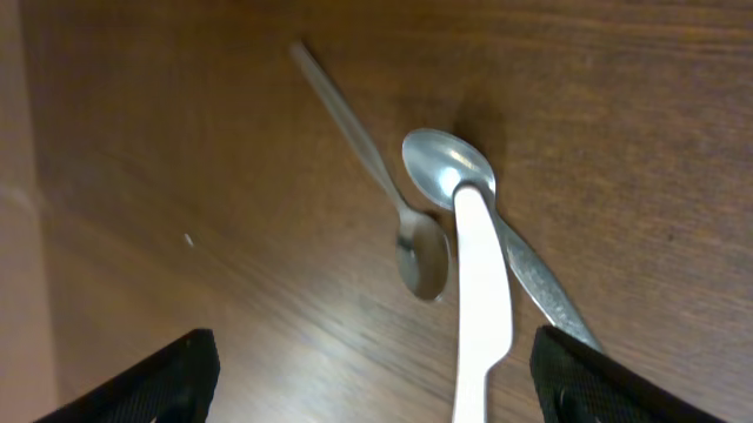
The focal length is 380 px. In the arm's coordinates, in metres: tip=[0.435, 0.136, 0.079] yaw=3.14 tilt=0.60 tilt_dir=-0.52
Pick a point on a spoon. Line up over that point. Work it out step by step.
Spoon: pixel (421, 248)
Going straight down, the gripper lands at: (471, 263)
Error right in the image: about -0.024 m
Error up in the image: about 0.003 m
Image right, in the arm's axes = (cos(yaw), sin(yaw)) = (cos(3.14), sin(3.14)) = (-1.000, 0.002)
Image up, in the arm's axes = (-sin(yaw), cos(yaw)) = (-0.002, -1.000)
Move = error right * image right + error up * image up = -0.024 * (-1.000, 0.002) + 0.003 * (-0.002, -1.000) = (0.024, -0.003) m
Target = tip + move = (0.435, 0.136) + (0.024, -0.003) = (0.459, 0.133) m
Distance to move = sqrt(0.024^2 + (-0.003)^2) = 0.024 m
Lined up before the move (within 0.02 m)? 0.024 >= 0.02, so no
